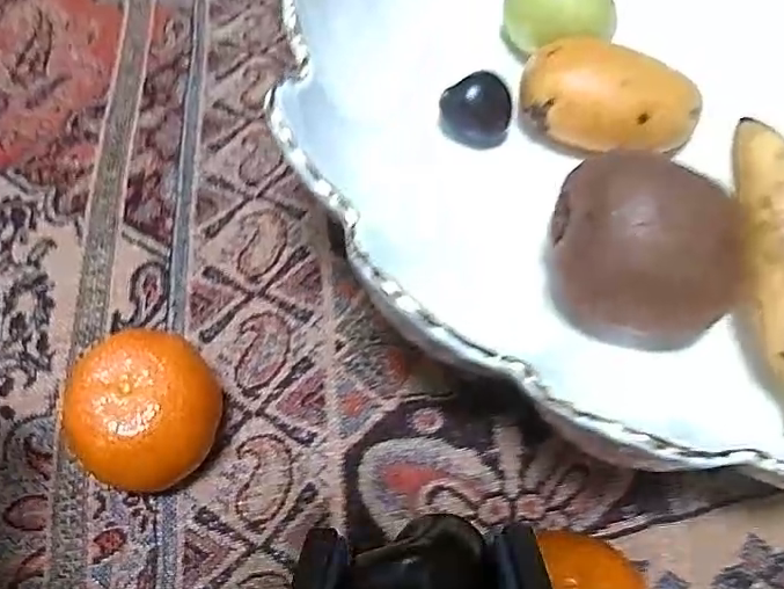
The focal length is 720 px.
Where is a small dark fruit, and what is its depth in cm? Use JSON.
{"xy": [474, 108], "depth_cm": 24.5}
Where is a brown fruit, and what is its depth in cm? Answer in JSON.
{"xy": [643, 249], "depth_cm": 19.1}
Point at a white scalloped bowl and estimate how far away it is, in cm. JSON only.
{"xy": [407, 210], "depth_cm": 23.2}
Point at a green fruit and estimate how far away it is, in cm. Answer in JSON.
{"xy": [558, 1], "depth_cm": 25.2}
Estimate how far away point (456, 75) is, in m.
0.271
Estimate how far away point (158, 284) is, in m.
0.232
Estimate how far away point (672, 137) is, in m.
0.244
